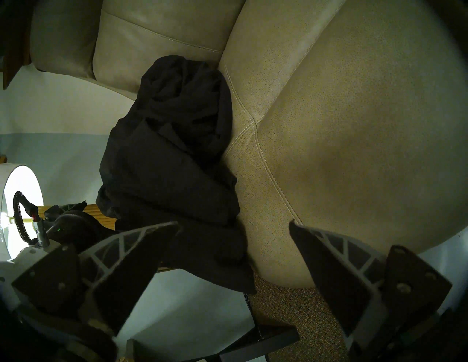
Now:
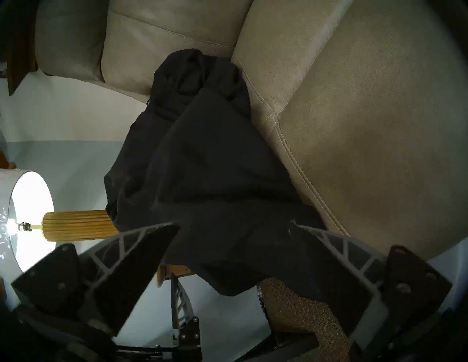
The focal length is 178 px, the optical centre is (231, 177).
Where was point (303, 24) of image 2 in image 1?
[283, 40]
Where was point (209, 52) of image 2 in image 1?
[196, 56]
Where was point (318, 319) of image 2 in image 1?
[299, 313]
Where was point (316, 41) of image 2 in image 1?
[293, 58]
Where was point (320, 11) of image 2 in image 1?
[300, 28]
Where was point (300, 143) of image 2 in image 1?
[273, 152]
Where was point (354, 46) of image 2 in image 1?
[324, 67]
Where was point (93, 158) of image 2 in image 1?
[81, 152]
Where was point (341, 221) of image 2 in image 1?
[305, 223]
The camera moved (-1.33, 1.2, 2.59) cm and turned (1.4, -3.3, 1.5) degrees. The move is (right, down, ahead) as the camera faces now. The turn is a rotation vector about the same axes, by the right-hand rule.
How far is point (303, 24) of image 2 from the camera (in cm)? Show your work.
In image 1: (283, 40)
Lens distortion: too large to triangulate
Estimated depth: about 20.0 cm
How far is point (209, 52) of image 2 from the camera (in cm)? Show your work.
In image 1: (196, 56)
Lens distortion: too large to triangulate
Estimated depth: about 41.8 cm
